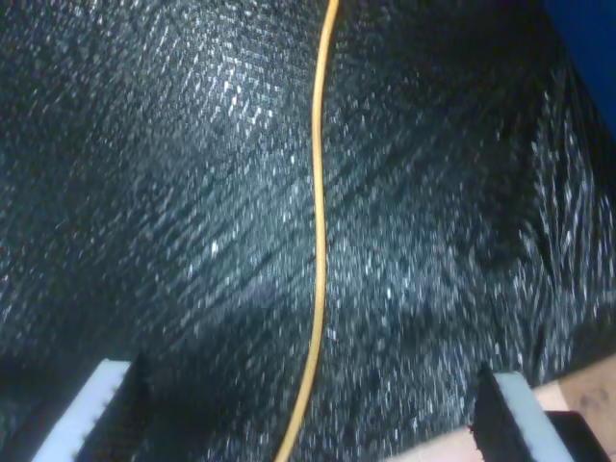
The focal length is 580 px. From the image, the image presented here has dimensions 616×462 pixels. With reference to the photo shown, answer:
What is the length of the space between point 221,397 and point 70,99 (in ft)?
0.736

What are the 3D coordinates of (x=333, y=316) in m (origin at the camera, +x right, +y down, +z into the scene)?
(0.012, 0.056, 0.378)

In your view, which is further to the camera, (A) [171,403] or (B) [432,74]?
(B) [432,74]

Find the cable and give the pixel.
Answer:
[318, 242]

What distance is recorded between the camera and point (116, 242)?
387 mm

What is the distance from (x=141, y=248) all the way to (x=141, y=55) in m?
0.135

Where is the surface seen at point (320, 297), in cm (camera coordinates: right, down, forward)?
(0.4, 4.5, 37.9)

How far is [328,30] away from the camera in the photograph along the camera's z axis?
16.25 inches

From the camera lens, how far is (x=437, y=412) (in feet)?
1.207

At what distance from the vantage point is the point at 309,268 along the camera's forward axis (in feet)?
1.256

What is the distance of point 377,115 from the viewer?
40.2 centimetres

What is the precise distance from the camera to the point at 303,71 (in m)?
0.407

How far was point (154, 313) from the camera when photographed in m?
0.378

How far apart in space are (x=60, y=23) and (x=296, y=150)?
0.189m

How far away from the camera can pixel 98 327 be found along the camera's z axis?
1.237 ft

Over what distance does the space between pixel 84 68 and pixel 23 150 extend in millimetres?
69
